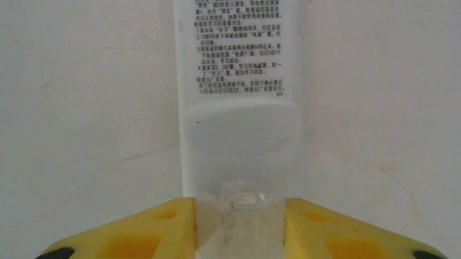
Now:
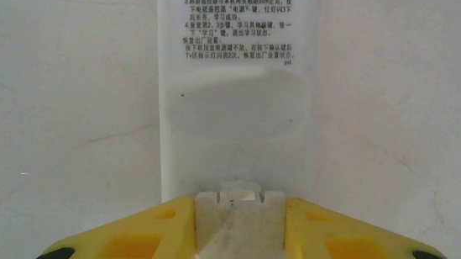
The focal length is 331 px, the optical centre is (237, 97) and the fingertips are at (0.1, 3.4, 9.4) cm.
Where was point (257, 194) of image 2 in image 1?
[257, 197]
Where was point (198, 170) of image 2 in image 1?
[211, 180]
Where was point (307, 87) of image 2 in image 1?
[296, 112]
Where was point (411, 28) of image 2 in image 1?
[384, 58]
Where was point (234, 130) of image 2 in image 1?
[239, 148]
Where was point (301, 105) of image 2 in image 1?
[292, 127]
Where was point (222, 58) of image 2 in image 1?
[227, 92]
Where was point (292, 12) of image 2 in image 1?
[282, 54]
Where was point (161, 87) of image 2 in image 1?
[181, 116]
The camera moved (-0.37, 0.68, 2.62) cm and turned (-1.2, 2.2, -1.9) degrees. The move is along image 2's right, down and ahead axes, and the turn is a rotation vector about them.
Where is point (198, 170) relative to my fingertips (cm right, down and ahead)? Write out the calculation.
Match in image 1: (211, 180)
Lens distortion: small
With the camera's turn undone = (211, 180) rotated by (1.2, -2.2, 1.9) degrees = (196, 172)
Parallax in x = 196 − 198 = -2 px, too small to triangulate
Estimated depth ≈ 9.8 cm
Right of the camera = (x − centre x) × depth ÷ focal length = (198 − 237) × 9.8 ÷ 331 = -1.2 cm
Down from the camera = (y − centre y) × depth ÷ focal length = (170 − 97) × 9.8 ÷ 331 = 2.2 cm
Offset = (right, down, depth) − fingertips = (-1.2, 2.2, 9.8) − (0.1, 3.4, 9.4) = (-1.3, -1.2, 0.4) cm
Between the fingers? maybe
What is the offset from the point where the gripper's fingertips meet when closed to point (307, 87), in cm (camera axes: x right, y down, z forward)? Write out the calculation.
Match in image 1: (296, 112)
Lens distortion: small
With the camera's turn undone = (296, 112) rotated by (1.2, -2.2, 1.9) degrees = (283, 107)
Parallax in x = 283 − 307 = -24 px
Pixels from centre = 283 − 237 = 46 px
Depth = (focal length × move right − pixels from centre × move ahead) ÷ parallax = (331 × (-0.37) − 46 × 2.62) ÷ (-24) = (-122.47 − 120.52) ÷ (-24) = -242.99 ÷ (-24) = 10.1 cm
Right of the camera = (x − centre x) × depth ÷ focal length = (307 − 237) × 10.1 ÷ 331 = 2.1 cm
Down from the camera = (y − centre y) × depth ÷ focal length = (87 − 97) × 10.1 ÷ 331 = -0.3 cm
Offset = (right, down, depth) − fingertips = (2.1, -0.3, 10.1) − (0.1, 3.4, 9.4) = (2.0, -3.7, 0.7) cm
Between the fingers? no
